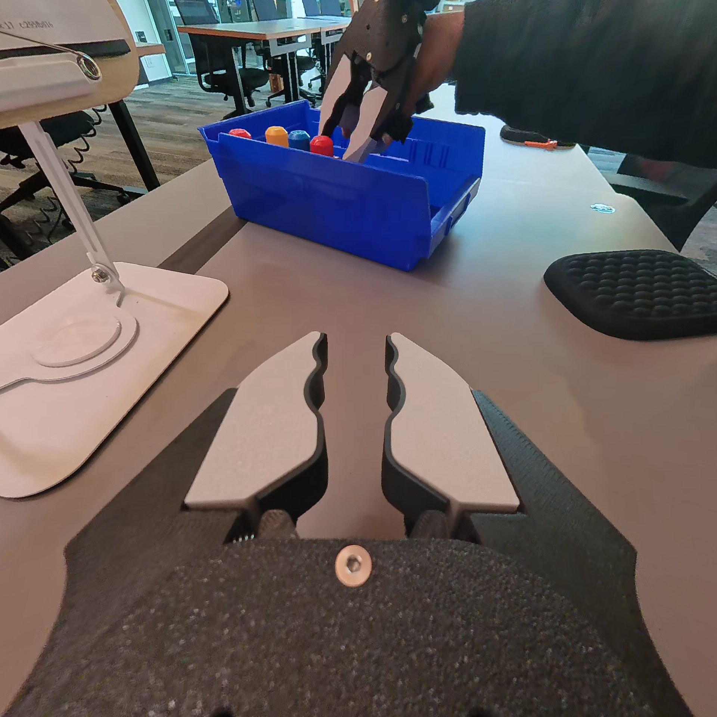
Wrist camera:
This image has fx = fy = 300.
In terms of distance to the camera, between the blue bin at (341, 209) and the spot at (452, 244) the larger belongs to the spot at (452, 244).
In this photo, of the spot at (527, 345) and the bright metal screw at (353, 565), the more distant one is the spot at (527, 345).
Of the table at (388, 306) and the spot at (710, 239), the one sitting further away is the spot at (710, 239).
